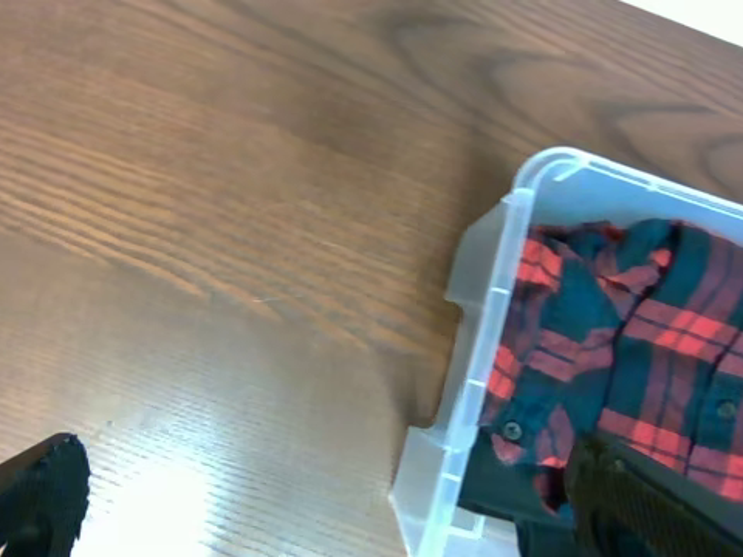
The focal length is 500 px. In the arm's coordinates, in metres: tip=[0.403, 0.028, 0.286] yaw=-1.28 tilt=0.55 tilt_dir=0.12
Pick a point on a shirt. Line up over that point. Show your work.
Shirt: pixel (650, 355)
Going straight down, the gripper lands at: (273, 353)
Error right in the picture: about 0.226 m
Error up in the picture: about 0.006 m
Picture right, in the arm's axes = (cos(yaw), sin(yaw)) = (cos(-1.28), sin(-1.28)) = (0.287, -0.958)
Picture up, in the arm's axes = (-sin(yaw), cos(yaw)) = (0.958, 0.287)
Move = error right * picture right + error up * picture up = 0.226 * (0.287, -0.958) + 0.006 * (0.958, 0.287) = (0.071, -0.215) m
Target = tip + move = (0.403, 0.028) + (0.071, -0.215) = (0.474, -0.187) m
Distance to move = sqrt(0.071^2 + (-0.215)^2) = 0.226 m
Lined up already (within 0.02 m)? 0.226 >= 0.02, so no
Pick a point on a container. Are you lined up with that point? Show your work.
Container: pixel (576, 187)
Going straight down, the gripper lands at: (273, 353)
Error right in the picture: about 0.176 m
Error up in the picture: about 0.106 m
Picture right, in the arm's axes = (cos(yaw), sin(yaw)) = (cos(-1.28), sin(-1.28)) = (0.287, -0.958)
Picture up, in the arm's axes = (-sin(yaw), cos(yaw)) = (0.958, 0.287)
Move = error right * picture right + error up * picture up = 0.176 * (0.287, -0.958) + 0.106 * (0.958, 0.287) = (0.152, -0.138) m
Target = tip + move = (0.403, 0.028) + (0.152, -0.138) = (0.555, -0.110) m
Distance to move = sqrt(0.152^2 + (-0.138)^2) = 0.205 m
Lined up (within 0.02 m)? 0.205 >= 0.02, so no
